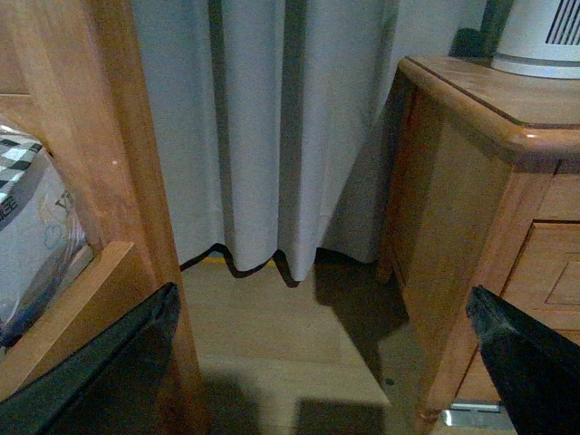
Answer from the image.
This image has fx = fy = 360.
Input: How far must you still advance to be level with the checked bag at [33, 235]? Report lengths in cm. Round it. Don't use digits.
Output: fourteen centimetres
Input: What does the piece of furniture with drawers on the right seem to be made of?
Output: Brown wood
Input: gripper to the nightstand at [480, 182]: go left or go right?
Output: right
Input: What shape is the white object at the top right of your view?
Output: It has a rounded, cylinder-like shape.
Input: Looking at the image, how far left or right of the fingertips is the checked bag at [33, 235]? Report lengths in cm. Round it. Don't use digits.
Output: left nineteen centimetres
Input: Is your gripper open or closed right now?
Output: My gripper is open, with its dark fingers spread wide apart.
